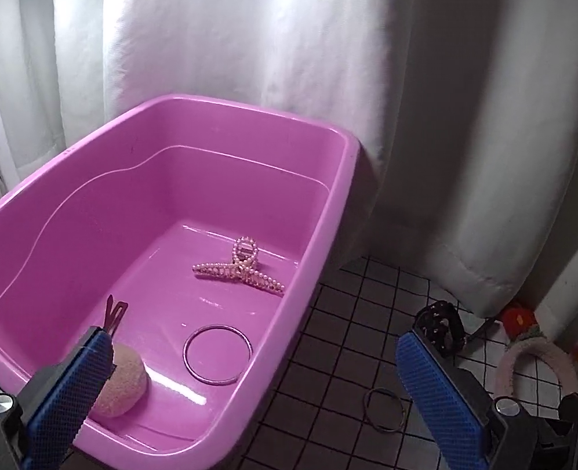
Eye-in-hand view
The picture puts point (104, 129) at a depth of 32.0cm.
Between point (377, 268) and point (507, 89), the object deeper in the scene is point (377, 268).
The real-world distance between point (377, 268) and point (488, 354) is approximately 19.8cm.
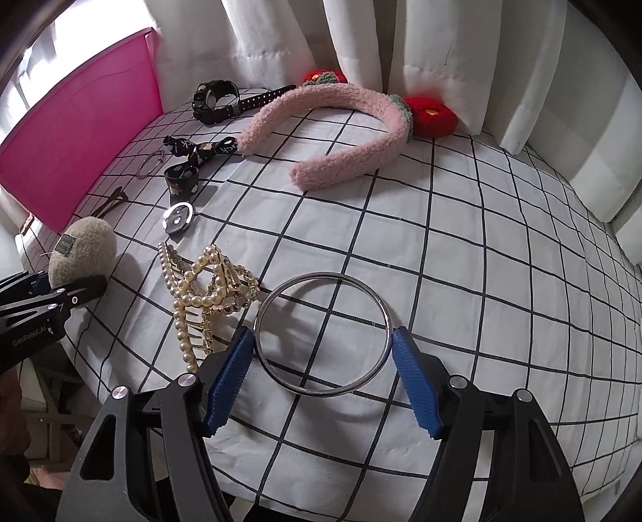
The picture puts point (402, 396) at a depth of 11.5cm.
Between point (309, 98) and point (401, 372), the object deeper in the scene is point (309, 98).
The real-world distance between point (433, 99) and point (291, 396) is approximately 29.7cm.
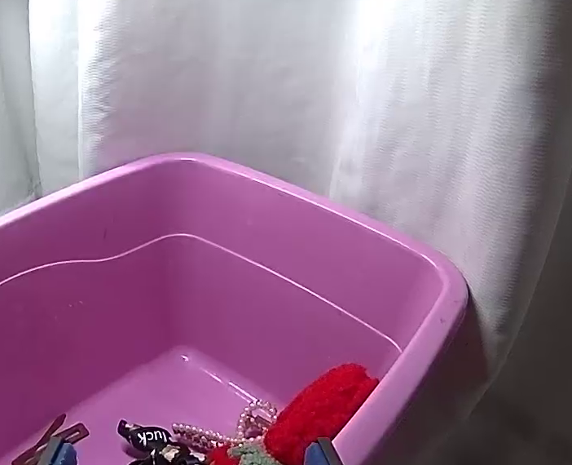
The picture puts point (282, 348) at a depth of 38.0cm.
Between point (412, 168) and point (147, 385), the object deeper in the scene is point (147, 385).
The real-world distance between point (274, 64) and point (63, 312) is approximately 23.8cm.
